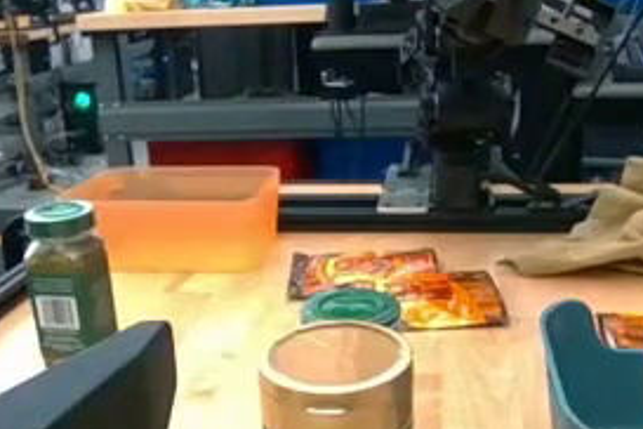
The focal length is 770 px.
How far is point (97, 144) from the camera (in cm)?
493.2
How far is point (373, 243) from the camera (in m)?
0.733
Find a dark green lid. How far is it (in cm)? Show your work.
Pixel: (60, 218)
Edges: (27, 222), (92, 217)
Size in pixels = √((92 - 27)² + (222 - 217)²) = 65 px
Actual size ≈ 4.0 cm
Depth = focal length · actual size / size in pixels = 770 · 4.0 / 65 = 47.4 cm
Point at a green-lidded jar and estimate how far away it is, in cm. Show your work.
Pixel: (69, 288)
Edges: (28, 287), (110, 274)
Size in pixels = √((110 - 28)² + (287 - 274)²) = 83 px
Actual size ≈ 5.2 cm
Depth = focal length · actual size / size in pixels = 770 · 5.2 / 83 = 48.2 cm
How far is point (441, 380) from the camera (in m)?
0.484
